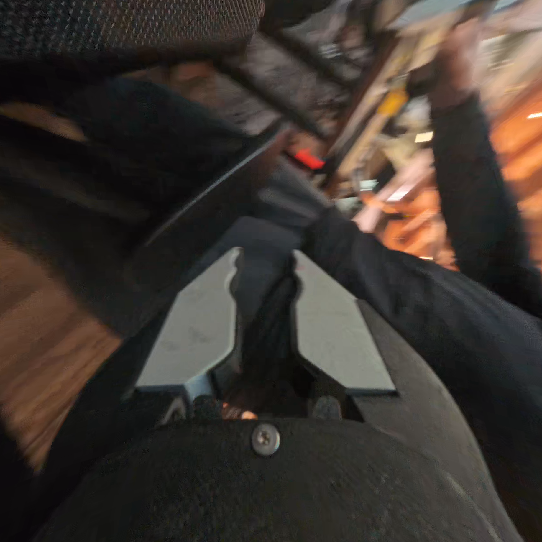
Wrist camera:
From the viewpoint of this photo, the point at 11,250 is 75.9 cm away.
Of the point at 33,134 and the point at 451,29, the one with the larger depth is the point at 451,29.
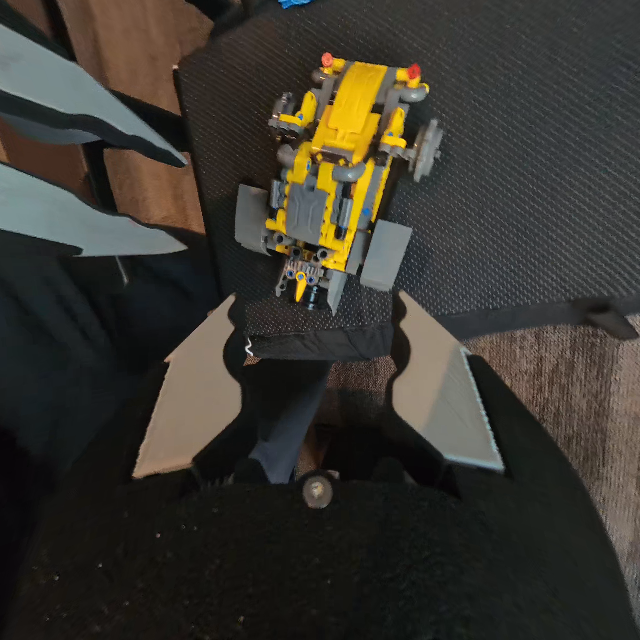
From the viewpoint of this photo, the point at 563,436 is 69.4 cm away.
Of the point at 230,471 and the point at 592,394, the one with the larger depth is the point at 592,394.
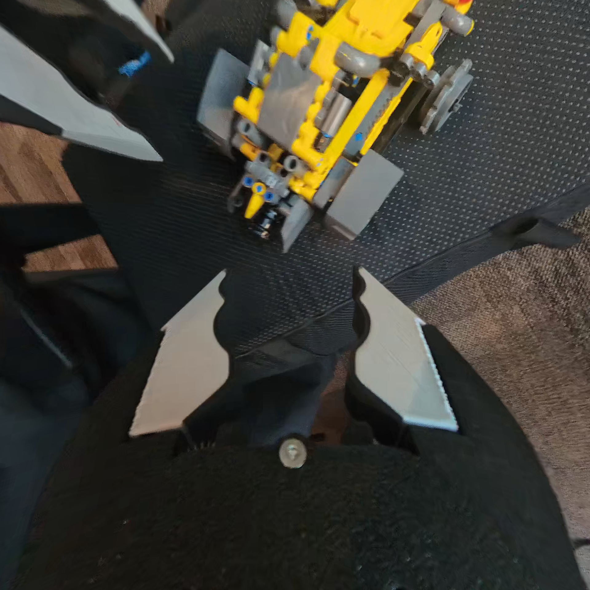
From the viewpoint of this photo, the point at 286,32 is 11.2 cm away.
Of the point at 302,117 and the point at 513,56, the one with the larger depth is the point at 513,56.
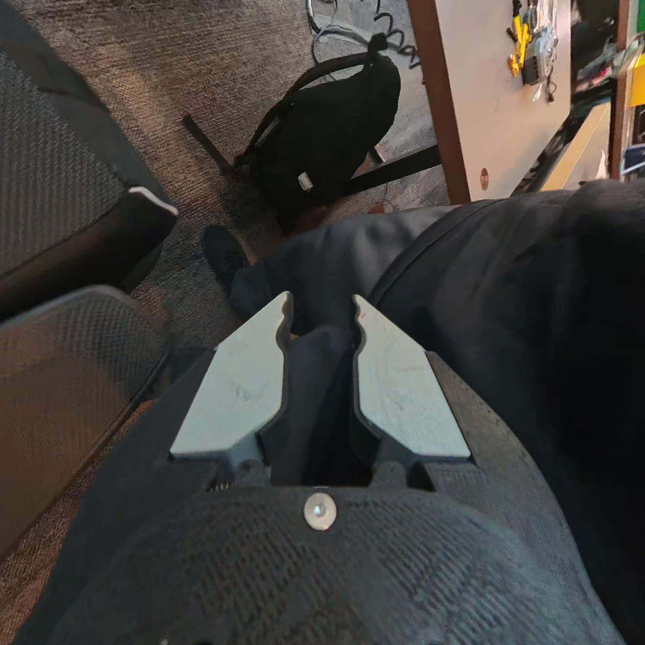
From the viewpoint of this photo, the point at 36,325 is 15.0 cm away.
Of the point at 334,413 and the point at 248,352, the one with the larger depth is the point at 334,413.
